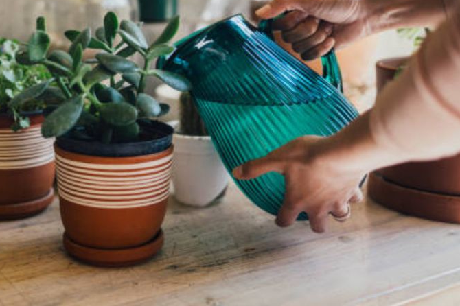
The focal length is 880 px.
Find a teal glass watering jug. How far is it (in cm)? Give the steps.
Location: (257, 97)
Edges: (196, 31), (303, 217)
Apparent size = √((303 − 196)² + (217 − 31)²) = 215 px
True size ≈ 25.1 cm
Depth = focal length × true size ÷ apparent size = 880 × 25.1 ÷ 215 = 102.7 cm
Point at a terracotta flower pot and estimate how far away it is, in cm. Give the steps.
Location: (114, 197)
Edges: (97, 264), (154, 123)
Apparent size = √((154 − 97)² + (264 − 123)²) = 152 px
True size ≈ 17.2 cm
Depth = focal length × true size ÷ apparent size = 880 × 17.2 ÷ 152 = 99.6 cm
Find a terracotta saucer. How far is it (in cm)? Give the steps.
Location: (114, 253)
Edges: (69, 253), (158, 251)
Apparent size = √((158 − 69)² + (253 − 251)²) = 89 px
True size ≈ 10.3 cm
Depth = focal length × true size ÷ apparent size = 880 × 10.3 ÷ 89 = 101.8 cm
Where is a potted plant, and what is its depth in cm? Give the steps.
Location: (109, 140)
Edges: (105, 16), (117, 263)
Apparent size = √((117 − 105)² + (263 − 16)²) = 247 px
True size ≈ 27.9 cm
Depth = focal length × true size ÷ apparent size = 880 × 27.9 ÷ 247 = 99.4 cm
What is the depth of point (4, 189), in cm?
112.1
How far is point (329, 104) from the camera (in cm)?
104.1
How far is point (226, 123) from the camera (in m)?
1.04
